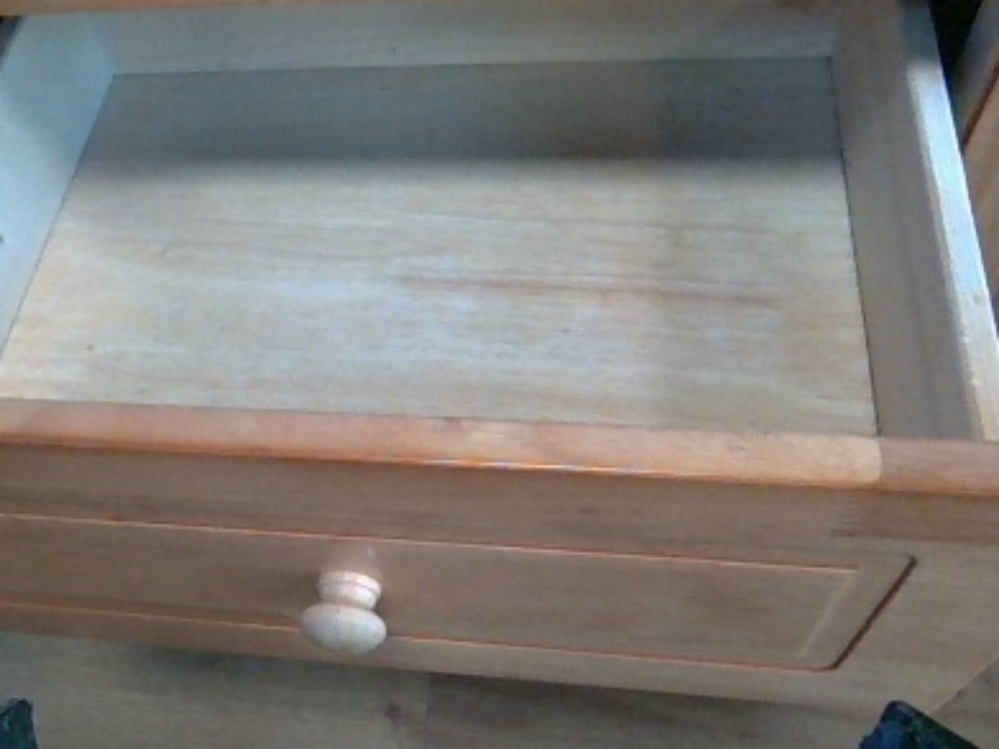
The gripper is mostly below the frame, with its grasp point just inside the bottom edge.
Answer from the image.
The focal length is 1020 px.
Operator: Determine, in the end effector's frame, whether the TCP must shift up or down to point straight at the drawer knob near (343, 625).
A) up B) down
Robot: B
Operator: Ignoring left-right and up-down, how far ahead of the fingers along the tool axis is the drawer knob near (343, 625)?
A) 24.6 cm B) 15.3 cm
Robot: B
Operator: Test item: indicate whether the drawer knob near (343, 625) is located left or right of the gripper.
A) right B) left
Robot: B
